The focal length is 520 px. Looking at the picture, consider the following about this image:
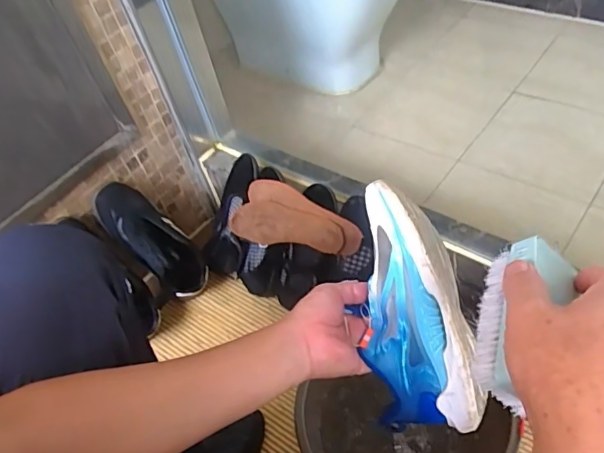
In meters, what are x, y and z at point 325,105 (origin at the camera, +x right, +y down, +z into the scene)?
(0.069, -0.322, 1.425)

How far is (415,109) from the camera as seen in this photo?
1.350 metres

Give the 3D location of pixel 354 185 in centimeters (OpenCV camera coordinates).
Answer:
(10.3, -7.5, 98.0)

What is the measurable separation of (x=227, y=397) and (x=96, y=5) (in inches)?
27.76

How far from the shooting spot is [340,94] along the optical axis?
4.798ft

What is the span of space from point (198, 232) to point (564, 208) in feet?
2.593

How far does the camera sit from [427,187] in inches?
44.50

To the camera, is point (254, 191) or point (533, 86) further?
point (533, 86)

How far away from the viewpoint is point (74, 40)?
2.769 ft

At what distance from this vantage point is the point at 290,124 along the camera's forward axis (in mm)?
1371

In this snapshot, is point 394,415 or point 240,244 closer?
point 394,415

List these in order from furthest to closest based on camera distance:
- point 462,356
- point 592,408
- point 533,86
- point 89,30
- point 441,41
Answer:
point 441,41 > point 533,86 > point 89,30 > point 462,356 > point 592,408

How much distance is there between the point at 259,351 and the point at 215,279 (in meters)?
0.599

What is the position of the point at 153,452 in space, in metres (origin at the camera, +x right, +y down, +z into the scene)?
(-0.120, 0.185, 0.416)

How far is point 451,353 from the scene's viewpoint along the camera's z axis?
1.515 ft

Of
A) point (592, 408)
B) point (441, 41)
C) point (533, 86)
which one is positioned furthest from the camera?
point (441, 41)

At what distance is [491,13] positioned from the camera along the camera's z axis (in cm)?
161.0

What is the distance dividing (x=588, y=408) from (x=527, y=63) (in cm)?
138.0

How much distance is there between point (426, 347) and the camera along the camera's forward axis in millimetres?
477

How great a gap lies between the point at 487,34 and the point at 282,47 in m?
0.608

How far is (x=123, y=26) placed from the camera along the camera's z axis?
3.032 feet

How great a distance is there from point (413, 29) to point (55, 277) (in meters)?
1.381

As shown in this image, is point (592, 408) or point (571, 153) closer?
point (592, 408)
